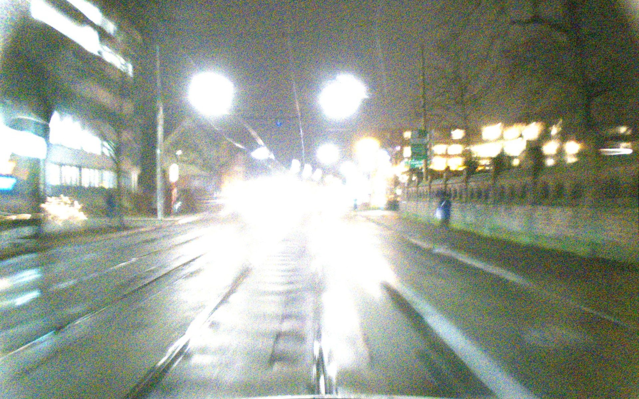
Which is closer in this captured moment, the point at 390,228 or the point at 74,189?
the point at 390,228

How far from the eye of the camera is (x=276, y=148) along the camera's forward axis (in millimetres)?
35531

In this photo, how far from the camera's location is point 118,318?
6919mm

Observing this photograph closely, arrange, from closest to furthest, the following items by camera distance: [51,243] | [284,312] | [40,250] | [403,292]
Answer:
[284,312]
[403,292]
[40,250]
[51,243]

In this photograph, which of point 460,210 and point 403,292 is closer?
point 403,292

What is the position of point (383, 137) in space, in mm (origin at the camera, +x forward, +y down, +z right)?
(59413, -6199, 6528)

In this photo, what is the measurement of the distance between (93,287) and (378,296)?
4932mm

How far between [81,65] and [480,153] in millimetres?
21439

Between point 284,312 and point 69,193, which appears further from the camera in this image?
point 69,193

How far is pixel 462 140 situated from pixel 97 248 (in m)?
21.4

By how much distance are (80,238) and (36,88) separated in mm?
5481

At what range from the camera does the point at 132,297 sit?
8.59 m

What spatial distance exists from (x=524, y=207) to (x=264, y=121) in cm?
2149

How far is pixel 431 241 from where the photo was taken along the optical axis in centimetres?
1991

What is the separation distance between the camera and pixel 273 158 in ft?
116

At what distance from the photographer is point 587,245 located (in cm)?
1283

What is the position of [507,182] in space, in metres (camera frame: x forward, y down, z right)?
(18.38, -0.45, 6.26)

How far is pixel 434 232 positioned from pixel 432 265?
1052 centimetres

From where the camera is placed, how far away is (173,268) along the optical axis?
12006 millimetres

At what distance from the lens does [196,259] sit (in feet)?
44.4

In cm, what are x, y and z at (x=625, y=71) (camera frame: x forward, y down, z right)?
(2132, -470, 1193)

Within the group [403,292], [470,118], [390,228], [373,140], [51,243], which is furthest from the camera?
[373,140]

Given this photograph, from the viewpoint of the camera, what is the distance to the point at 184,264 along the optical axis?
12.8m
